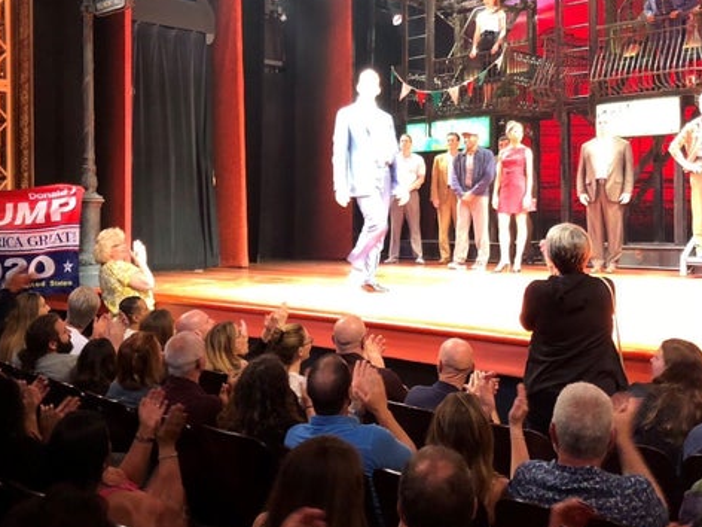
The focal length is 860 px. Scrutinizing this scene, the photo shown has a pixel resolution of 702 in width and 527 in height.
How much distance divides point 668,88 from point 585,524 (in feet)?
33.6

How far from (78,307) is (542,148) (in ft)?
37.3

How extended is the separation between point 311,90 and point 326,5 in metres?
1.25

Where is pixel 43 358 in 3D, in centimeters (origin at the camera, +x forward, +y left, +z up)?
(402, 143, -44)

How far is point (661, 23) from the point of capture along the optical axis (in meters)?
11.2

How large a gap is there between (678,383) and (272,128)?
34.5 ft

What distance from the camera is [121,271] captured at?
18.9ft

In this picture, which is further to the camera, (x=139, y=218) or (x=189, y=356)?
(x=139, y=218)

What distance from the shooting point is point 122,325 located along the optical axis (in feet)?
15.8

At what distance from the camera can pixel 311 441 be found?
1910mm

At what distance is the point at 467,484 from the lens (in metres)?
1.75

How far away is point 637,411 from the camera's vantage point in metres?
2.97

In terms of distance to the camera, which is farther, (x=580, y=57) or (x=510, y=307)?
(x=580, y=57)

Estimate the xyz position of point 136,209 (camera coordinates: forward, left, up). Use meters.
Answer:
(10.70, 2.69, 0.68)

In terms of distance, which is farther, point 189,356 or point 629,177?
point 629,177

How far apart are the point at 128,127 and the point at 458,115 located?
18.2 feet

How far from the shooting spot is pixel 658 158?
11.7m

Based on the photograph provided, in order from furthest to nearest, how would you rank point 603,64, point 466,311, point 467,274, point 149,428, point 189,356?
point 603,64 → point 467,274 → point 466,311 → point 189,356 → point 149,428

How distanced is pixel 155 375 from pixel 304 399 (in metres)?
0.60

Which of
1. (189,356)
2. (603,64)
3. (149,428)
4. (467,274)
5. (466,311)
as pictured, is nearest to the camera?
(149,428)

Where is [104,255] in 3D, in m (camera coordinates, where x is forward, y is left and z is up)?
(5.84, 1.67, 0.06)

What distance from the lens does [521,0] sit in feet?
45.6

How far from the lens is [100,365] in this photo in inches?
148
